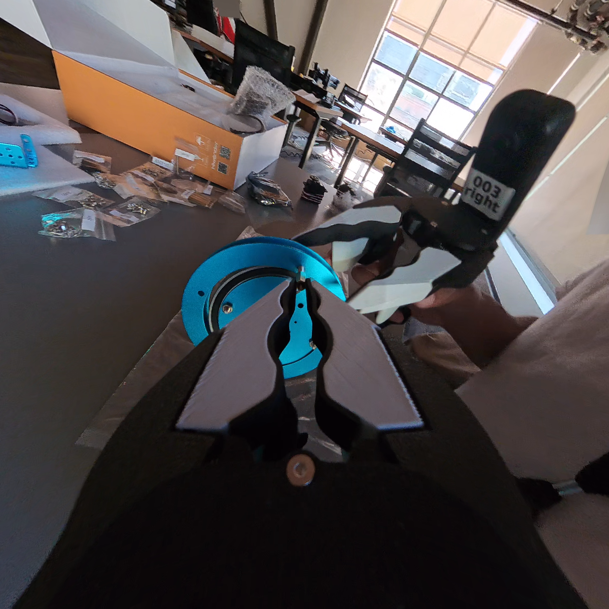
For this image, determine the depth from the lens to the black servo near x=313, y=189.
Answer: 0.544 m from the camera.
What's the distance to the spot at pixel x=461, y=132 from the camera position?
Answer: Estimated at 4.871 m.
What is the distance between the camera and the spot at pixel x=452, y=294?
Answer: Looks like 0.266 m.
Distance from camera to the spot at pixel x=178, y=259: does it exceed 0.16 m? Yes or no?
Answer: Yes
